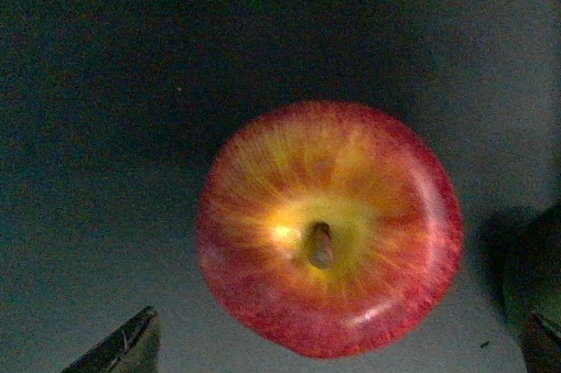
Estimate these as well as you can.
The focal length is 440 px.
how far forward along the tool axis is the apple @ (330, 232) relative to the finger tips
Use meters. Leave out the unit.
0.021

